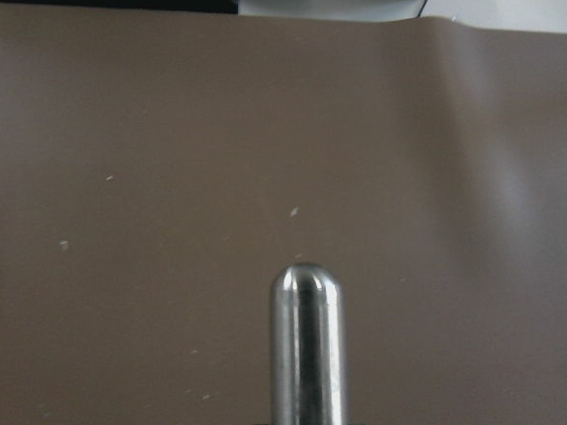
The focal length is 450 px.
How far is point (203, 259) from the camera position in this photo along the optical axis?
303 mm

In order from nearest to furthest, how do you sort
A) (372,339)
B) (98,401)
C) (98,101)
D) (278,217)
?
1. (98,401)
2. (372,339)
3. (278,217)
4. (98,101)

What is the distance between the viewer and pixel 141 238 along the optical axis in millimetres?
306

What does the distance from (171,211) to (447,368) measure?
0.212 meters

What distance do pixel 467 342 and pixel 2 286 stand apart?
1.008 ft

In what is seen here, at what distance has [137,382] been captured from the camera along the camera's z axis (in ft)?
0.891

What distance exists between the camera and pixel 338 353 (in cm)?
13.8

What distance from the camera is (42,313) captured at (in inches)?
11.18

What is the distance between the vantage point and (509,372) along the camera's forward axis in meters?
0.304

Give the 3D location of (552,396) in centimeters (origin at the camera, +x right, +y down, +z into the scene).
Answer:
(17.7, 12.1, 30.1)

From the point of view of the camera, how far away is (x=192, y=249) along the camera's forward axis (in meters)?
0.305

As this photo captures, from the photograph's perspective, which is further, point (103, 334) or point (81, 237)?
point (81, 237)

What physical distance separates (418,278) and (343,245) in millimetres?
56

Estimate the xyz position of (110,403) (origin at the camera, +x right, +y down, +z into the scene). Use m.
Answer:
(-0.102, 0.112, 0.267)

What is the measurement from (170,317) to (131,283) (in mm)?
34

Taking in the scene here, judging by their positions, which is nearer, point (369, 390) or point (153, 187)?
point (369, 390)

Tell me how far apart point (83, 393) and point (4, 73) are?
0.249m

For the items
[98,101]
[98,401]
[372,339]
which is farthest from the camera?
[98,101]

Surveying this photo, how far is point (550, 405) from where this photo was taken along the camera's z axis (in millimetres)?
298

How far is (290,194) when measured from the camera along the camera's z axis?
1.060ft

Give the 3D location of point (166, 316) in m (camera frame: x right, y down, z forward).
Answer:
(-0.074, 0.065, 0.287)

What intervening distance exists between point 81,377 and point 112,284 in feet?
0.188

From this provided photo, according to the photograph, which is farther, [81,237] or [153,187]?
[153,187]
